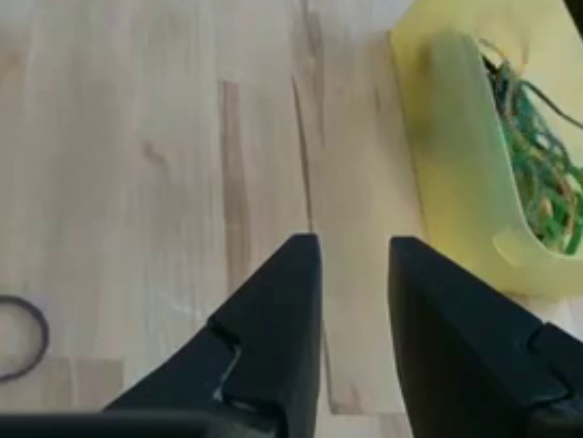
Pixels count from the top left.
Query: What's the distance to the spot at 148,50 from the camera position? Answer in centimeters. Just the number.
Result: 31.7
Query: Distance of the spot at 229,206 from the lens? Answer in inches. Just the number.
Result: 12.1
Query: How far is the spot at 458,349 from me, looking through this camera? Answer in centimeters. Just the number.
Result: 7.8
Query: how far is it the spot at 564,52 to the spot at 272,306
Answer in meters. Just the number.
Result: 0.418
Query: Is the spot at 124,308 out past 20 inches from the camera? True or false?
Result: False.
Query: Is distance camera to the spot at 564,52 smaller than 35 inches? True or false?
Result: True.
